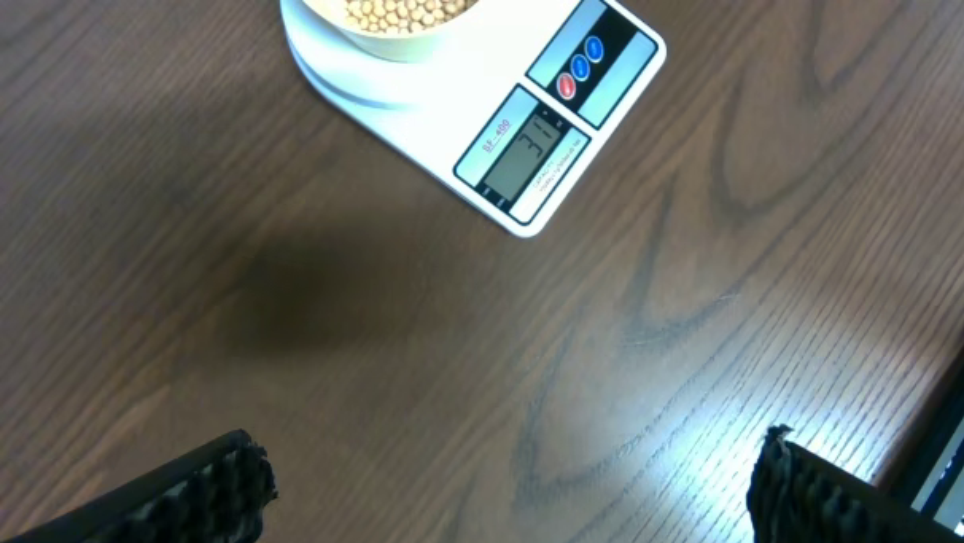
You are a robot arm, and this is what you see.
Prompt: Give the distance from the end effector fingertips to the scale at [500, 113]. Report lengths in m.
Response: 0.250

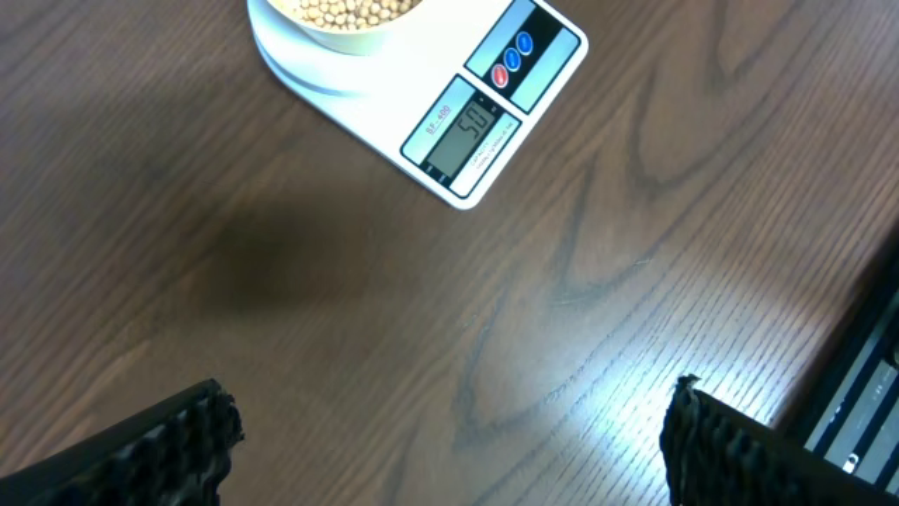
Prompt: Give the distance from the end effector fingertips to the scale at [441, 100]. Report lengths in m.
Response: 0.251

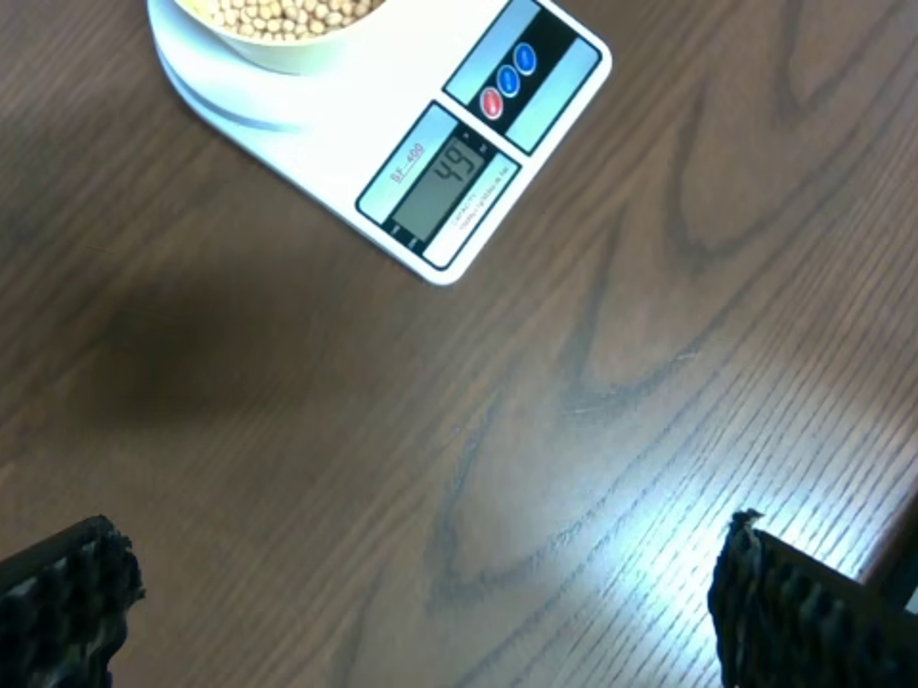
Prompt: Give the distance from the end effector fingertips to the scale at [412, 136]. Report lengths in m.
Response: 0.251

